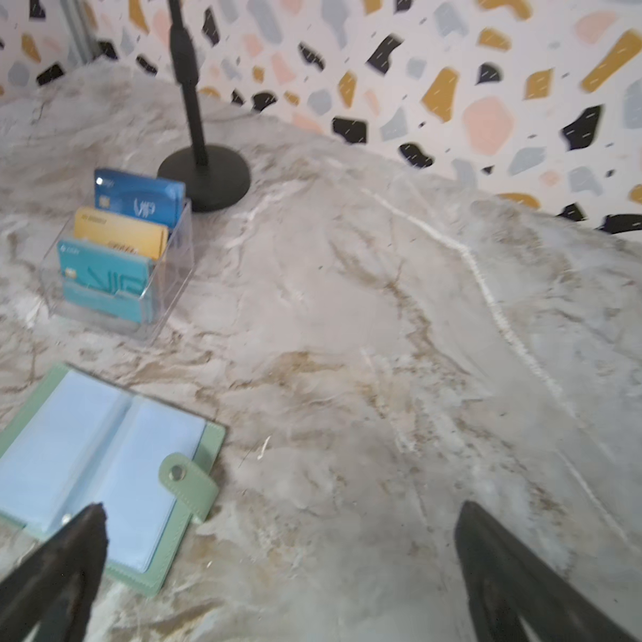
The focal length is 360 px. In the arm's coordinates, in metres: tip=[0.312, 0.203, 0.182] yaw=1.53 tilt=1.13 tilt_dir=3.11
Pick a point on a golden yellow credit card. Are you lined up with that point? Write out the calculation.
Golden yellow credit card: at (131, 235)
Going straight down, the gripper lands at: (282, 579)
Offset right in the image ≈ -0.131 m
Offset up in the image ≈ 0.232 m
Image right, in the arm's axes = (cos(yaw), sin(yaw)) = (cos(1.53), sin(1.53)) = (0.041, 0.999)
Image up, in the arm's axes = (-sin(yaw), cos(yaw)) = (-0.999, 0.041)
Move = offset right · image right + offset up · image up = -0.131 · (0.041, 0.999) + 0.232 · (-0.999, 0.041) = (-0.237, -0.121) m
Target = tip + move = (0.312, 0.203) + (-0.237, -0.121) = (0.075, 0.082) m
Distance to move = √((-0.237)² + (-0.121)²) = 0.266 m
Lined up (within 0.02 m)? 0.266 ≥ 0.02, so no
